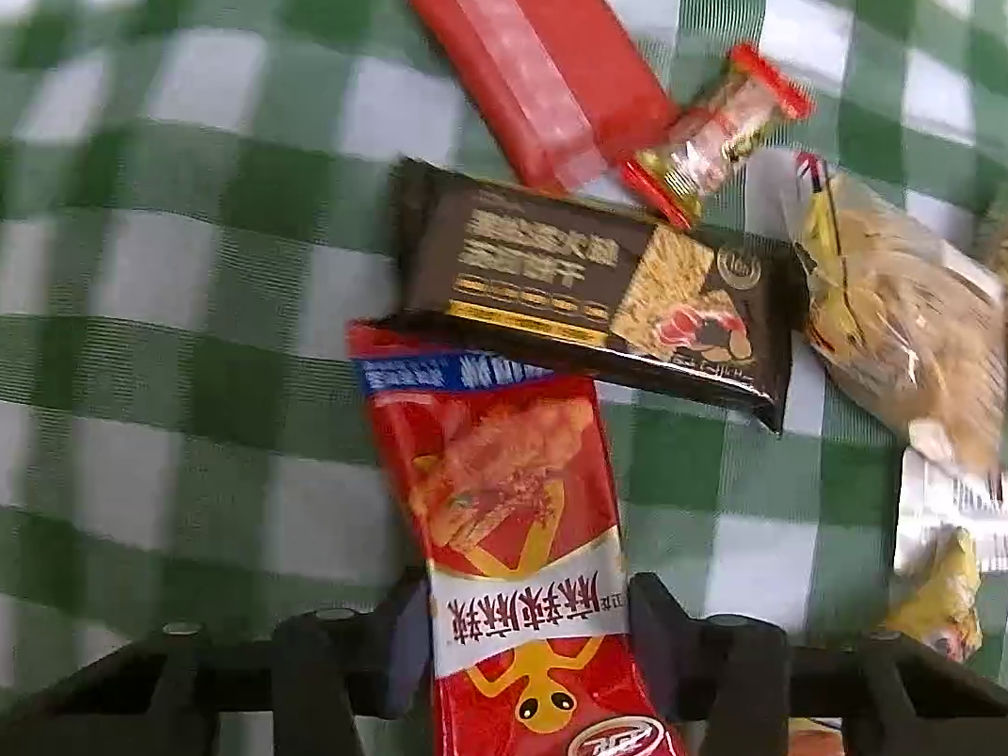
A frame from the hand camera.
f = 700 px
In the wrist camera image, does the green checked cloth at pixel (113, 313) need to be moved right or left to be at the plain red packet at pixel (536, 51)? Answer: right
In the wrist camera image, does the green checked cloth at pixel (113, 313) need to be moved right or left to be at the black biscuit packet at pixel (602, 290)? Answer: right
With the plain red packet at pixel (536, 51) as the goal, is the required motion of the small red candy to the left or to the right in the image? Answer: left
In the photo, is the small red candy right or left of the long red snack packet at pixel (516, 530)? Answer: right
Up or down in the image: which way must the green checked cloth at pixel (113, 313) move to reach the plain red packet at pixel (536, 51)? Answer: up
